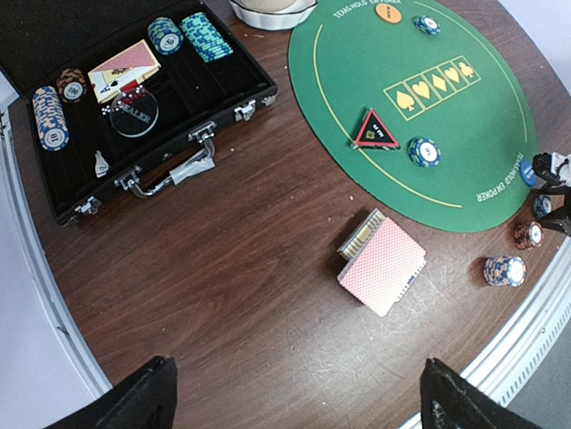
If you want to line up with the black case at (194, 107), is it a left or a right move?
My answer: left.
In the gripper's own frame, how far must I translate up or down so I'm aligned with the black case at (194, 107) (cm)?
Move the gripper 7.8cm up.
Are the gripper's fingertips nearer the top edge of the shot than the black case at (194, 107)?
No.
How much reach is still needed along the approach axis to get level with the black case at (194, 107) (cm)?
28.6cm in the pointing direction.
